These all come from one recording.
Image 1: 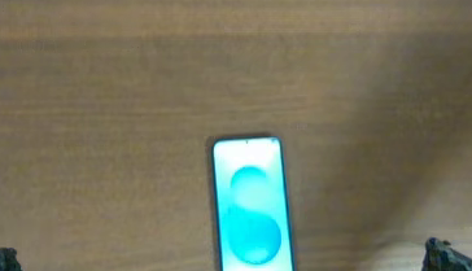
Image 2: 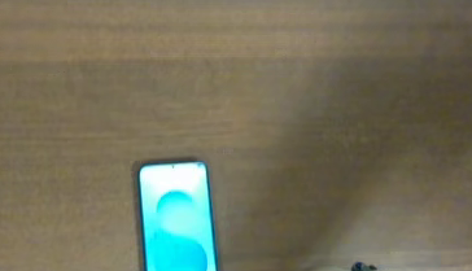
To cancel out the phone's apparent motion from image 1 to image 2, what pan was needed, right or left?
Left.
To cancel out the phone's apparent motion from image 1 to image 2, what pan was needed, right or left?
Left.
